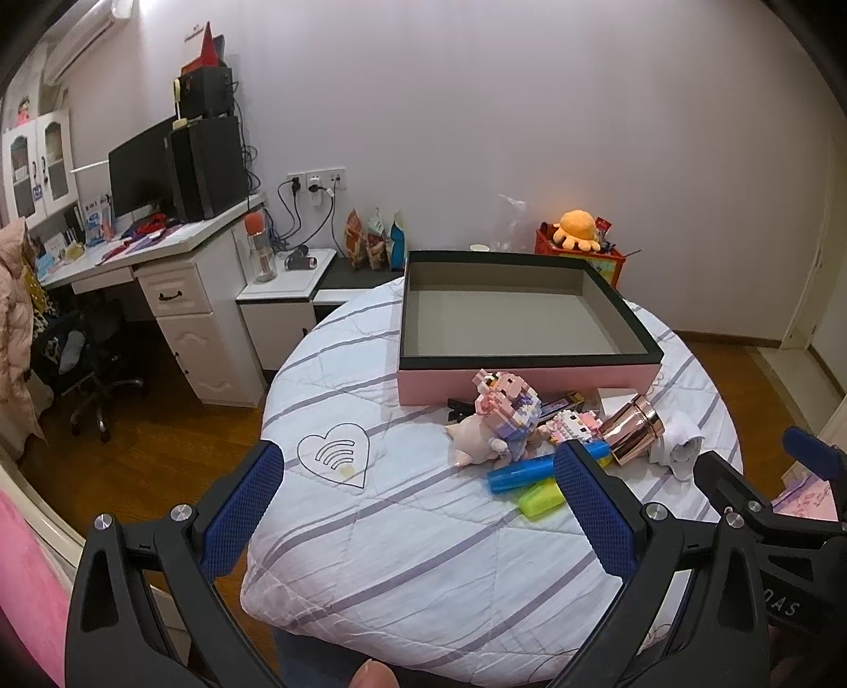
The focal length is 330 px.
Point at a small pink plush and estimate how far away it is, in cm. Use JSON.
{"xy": [477, 443], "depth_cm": 24.4}
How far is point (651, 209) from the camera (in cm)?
109.4
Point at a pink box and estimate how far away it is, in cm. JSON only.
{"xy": [542, 318], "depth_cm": 41.8}
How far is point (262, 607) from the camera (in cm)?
16.4
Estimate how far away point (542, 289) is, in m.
0.479
